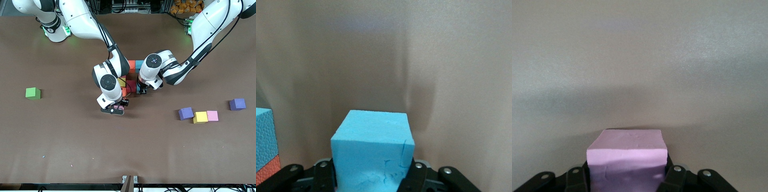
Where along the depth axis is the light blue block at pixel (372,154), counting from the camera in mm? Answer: Approximately 110 mm.
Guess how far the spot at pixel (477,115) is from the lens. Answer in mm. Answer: Approximately 158 mm.
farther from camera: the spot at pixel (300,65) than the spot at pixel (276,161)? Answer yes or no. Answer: No.
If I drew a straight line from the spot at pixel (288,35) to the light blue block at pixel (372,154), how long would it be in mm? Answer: Approximately 138 mm.
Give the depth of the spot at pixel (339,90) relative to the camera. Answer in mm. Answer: Approximately 161 mm.
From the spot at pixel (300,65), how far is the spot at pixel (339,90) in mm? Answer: Approximately 47 mm.
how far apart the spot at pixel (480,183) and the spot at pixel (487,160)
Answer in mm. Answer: Approximately 30 mm.
